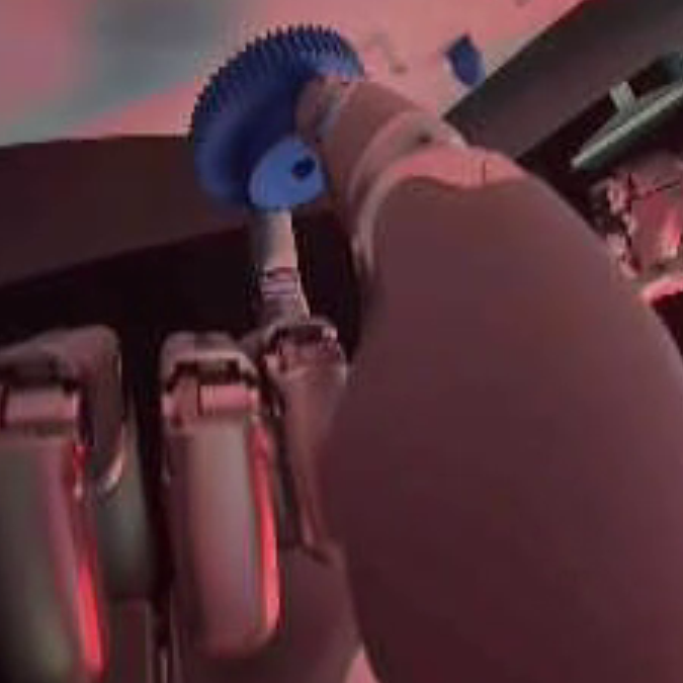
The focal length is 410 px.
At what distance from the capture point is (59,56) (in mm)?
104

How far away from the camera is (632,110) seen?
1.209m

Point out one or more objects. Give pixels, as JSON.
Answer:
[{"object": "gear", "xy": [280, 113]}]

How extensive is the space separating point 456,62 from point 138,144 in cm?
18.7

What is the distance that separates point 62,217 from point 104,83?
9.4cm

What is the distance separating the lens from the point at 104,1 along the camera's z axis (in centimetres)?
9.7

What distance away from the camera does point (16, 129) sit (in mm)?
119

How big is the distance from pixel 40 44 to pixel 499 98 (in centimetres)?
37.2

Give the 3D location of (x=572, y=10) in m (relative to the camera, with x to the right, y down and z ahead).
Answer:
(0.168, -0.194, 0.231)

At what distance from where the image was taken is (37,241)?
0.197 meters

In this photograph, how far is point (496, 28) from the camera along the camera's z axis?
22.2 cm

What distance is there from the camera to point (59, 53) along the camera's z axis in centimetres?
10.3

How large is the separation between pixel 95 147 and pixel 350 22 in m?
0.125

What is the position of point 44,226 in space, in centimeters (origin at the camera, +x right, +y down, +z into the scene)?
(-16.3, -4.6, 18.8)

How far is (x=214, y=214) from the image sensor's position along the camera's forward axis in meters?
0.306
